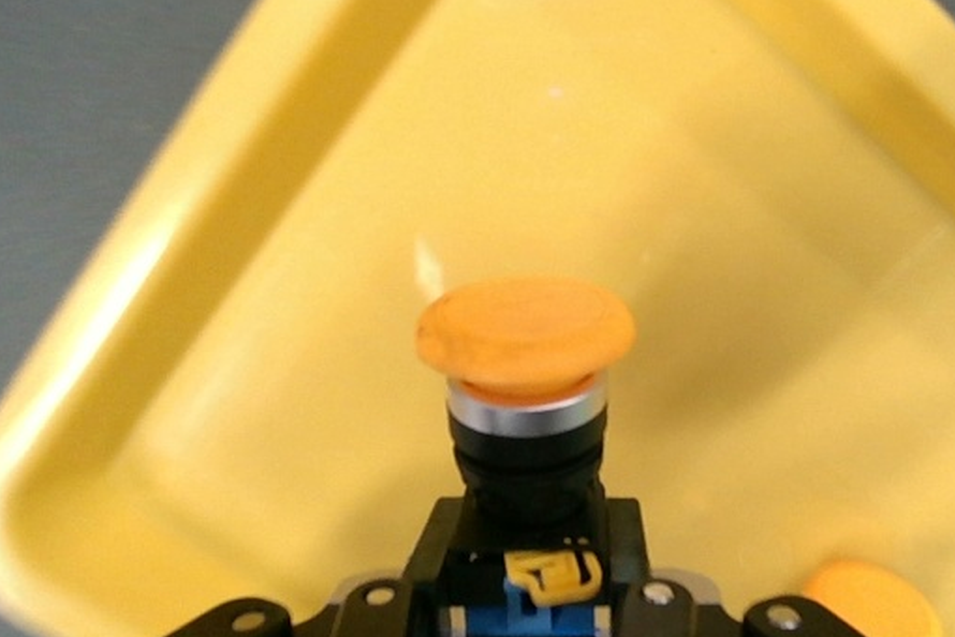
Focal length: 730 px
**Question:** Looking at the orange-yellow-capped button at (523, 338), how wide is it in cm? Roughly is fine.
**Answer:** 4 cm

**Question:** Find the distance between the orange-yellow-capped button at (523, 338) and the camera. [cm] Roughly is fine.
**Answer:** 12 cm

